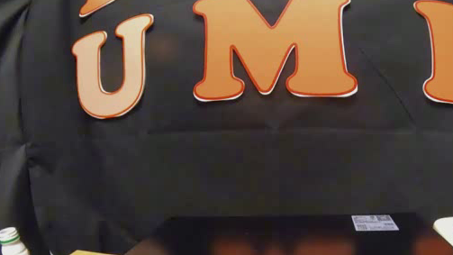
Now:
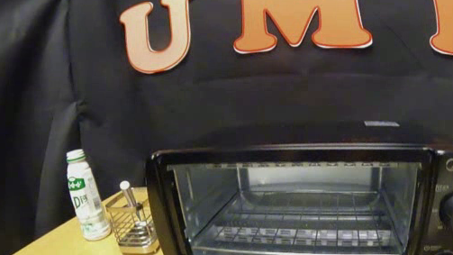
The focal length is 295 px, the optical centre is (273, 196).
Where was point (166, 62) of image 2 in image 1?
[118, 106]
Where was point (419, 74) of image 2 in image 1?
[407, 127]
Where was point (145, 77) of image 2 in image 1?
[96, 121]
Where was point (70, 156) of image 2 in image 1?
[4, 237]
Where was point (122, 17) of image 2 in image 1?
[75, 48]
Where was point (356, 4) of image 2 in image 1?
[340, 40]
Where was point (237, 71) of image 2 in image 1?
[197, 122]
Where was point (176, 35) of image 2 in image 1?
[129, 74]
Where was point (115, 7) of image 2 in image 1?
[69, 35]
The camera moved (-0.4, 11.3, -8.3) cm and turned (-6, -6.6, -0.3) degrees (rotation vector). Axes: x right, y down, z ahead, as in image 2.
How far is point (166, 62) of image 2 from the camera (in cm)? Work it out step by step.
Same point in image 1: (118, 106)
Lens distortion: too large to triangulate
Depth ≈ 71.4 cm
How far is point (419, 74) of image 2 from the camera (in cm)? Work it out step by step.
Same point in image 1: (407, 127)
Lens distortion: too large to triangulate
Depth ≈ 57.2 cm
